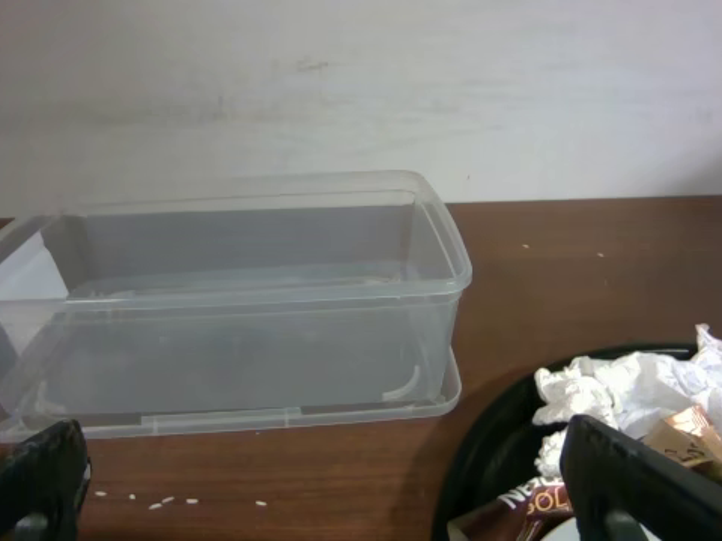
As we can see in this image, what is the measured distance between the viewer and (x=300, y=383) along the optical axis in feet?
1.020

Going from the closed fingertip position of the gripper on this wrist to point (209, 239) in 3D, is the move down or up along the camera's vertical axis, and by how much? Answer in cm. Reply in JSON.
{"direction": "up", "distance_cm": 6.2}

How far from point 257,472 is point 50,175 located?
509mm

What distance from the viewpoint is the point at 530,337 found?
396mm

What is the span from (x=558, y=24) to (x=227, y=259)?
1.398 ft

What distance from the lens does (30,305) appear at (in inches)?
10.02

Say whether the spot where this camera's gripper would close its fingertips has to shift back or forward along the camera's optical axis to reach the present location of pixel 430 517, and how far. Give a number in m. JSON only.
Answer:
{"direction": "forward", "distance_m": 0.168}

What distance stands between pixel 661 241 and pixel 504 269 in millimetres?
185

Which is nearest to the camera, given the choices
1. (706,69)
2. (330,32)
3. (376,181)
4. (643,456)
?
(643,456)

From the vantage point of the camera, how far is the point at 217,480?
11.03 inches

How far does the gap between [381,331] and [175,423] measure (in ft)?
0.491

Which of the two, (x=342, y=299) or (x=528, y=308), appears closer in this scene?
(x=342, y=299)

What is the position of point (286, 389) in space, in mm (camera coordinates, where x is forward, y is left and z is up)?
(312, 48, -77)

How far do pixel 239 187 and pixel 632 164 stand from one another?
48.4cm

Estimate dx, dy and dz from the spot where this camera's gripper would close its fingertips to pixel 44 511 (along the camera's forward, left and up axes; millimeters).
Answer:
(-17, 46, -7)

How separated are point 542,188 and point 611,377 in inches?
14.41

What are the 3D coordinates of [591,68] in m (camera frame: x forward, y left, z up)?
(0.555, -0.254, 0.224)

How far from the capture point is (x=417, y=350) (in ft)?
0.991

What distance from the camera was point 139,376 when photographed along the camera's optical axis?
11.57 inches

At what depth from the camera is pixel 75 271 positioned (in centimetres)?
41.6

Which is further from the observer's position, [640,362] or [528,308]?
[528,308]

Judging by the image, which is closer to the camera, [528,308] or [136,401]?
[136,401]

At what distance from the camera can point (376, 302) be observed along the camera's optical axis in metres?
0.269

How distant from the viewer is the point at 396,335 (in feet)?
0.954

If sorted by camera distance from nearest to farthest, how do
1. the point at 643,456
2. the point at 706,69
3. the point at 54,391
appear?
1. the point at 643,456
2. the point at 54,391
3. the point at 706,69

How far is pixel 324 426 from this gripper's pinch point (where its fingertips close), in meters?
0.231

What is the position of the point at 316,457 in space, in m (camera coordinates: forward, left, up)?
(0.295, 0.027, -0.114)
